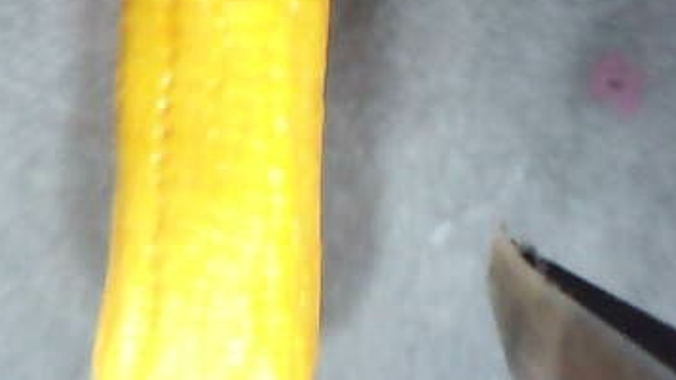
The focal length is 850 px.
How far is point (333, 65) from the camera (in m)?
0.17
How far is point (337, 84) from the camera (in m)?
0.17
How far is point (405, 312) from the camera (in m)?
0.18
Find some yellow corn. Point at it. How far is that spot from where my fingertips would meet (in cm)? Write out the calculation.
Where the fingertips would meet: pixel (229, 295), depth: about 12.3 cm
Yellow corn: pixel (204, 354), depth: about 13.9 cm
Forward = object depth - fingertip depth = 13.9 - 12.3 = 1.6 cm
Right of the fingertips: about -0.4 cm
Down from the fingertips: about 1.3 cm
Straight-line distance = sqrt(forward^2 + right^2 + down^2) = sqrt(1.6^2 + (-0.4)^2 + 1.3^2) = 2.1 cm
